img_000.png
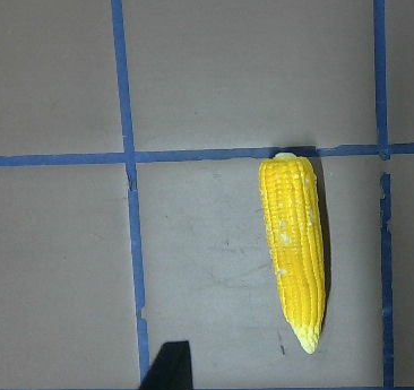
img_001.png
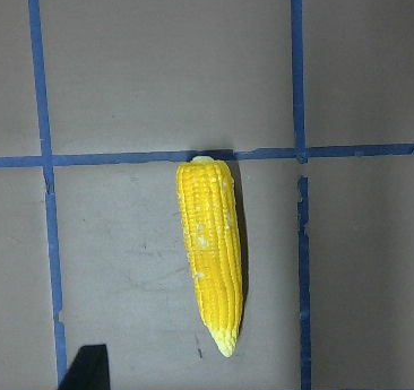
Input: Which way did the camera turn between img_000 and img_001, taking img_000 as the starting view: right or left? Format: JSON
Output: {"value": "right"}
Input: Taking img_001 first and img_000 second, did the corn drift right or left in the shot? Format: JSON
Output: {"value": "right"}
